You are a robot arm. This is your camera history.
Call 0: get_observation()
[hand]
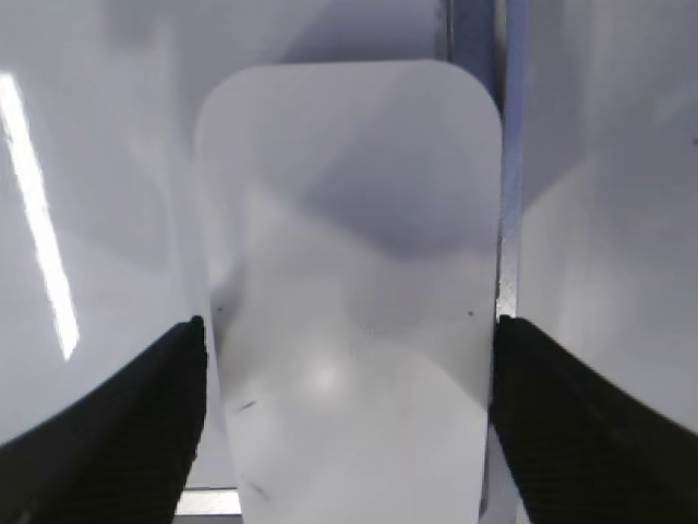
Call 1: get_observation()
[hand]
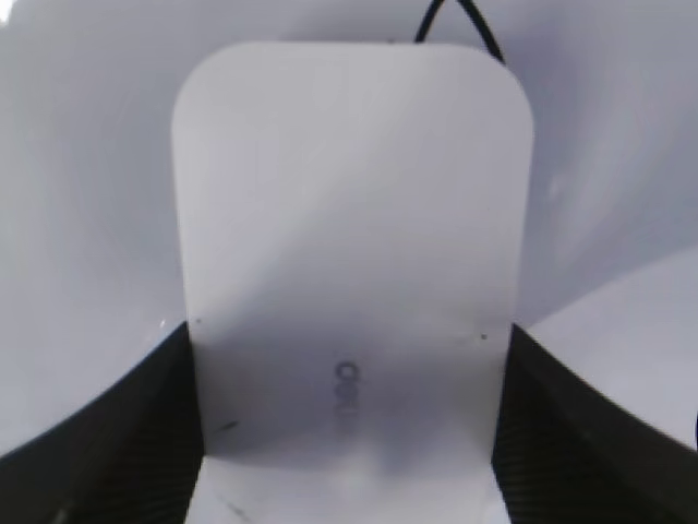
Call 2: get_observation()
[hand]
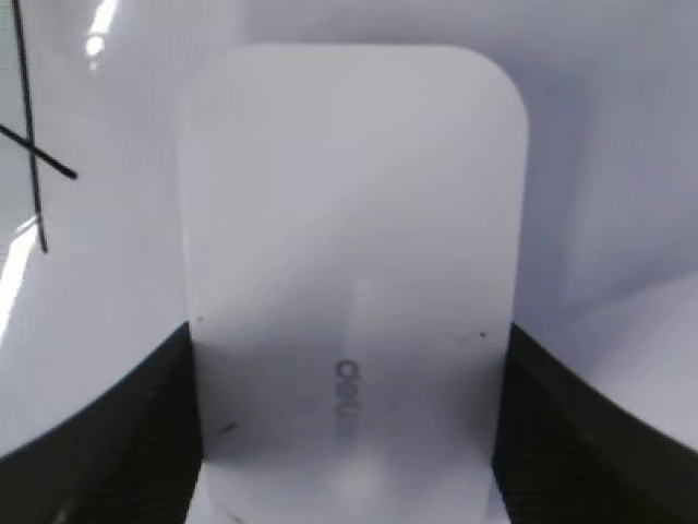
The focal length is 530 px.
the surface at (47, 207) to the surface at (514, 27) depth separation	33 mm.
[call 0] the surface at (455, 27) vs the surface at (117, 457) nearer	The surface at (117, 457).
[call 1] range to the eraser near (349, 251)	97 mm.
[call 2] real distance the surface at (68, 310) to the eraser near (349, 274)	98 mm.
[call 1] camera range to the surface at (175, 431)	91 mm.
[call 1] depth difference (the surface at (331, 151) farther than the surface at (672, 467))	25 mm.
